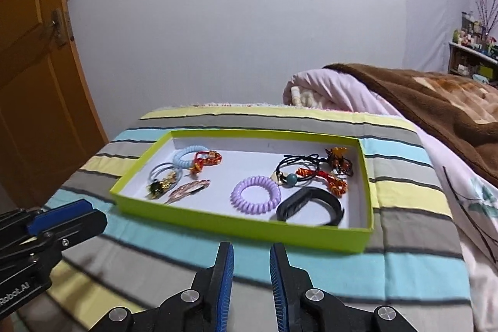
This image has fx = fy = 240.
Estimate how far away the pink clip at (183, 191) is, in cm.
28.8
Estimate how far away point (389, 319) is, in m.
0.06
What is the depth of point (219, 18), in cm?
101.3
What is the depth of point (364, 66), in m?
0.61
